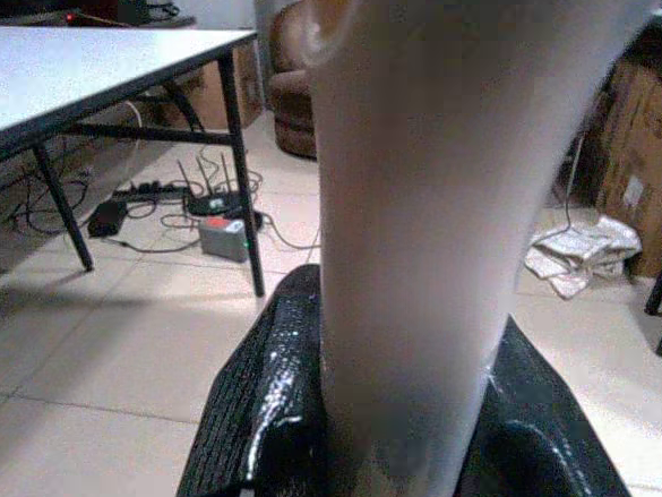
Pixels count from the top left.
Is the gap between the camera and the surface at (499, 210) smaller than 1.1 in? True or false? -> false
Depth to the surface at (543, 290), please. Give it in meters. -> 1.163 m
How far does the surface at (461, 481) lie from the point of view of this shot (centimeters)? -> 7.6 cm
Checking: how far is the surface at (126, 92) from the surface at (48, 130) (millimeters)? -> 135 mm
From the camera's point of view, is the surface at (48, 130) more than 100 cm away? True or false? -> false
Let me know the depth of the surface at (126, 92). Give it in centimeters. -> 60.9 cm
